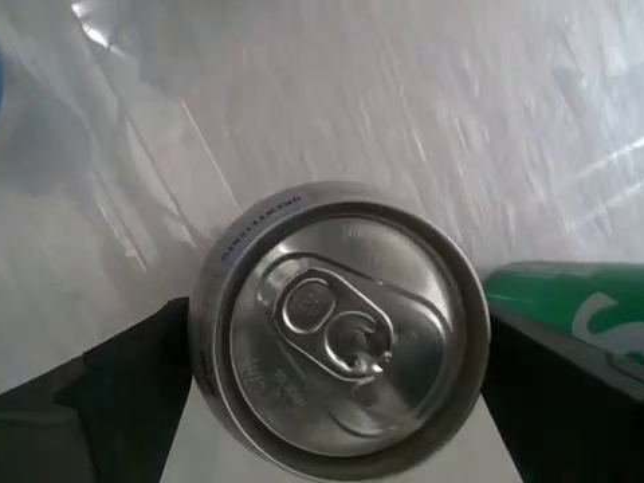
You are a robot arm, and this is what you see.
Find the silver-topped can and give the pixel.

x=348, y=329

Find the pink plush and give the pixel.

No pink plush visible

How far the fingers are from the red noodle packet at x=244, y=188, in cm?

Not in this picture

